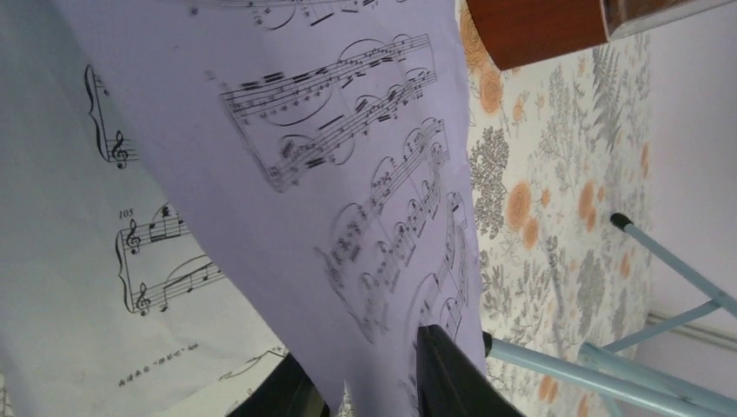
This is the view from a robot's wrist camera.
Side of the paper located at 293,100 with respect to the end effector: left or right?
Left.

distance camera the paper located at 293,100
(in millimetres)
Around 155 mm.

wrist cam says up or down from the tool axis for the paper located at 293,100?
Up.

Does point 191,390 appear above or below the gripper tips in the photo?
Below.

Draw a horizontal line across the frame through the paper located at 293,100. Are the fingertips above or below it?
Below.

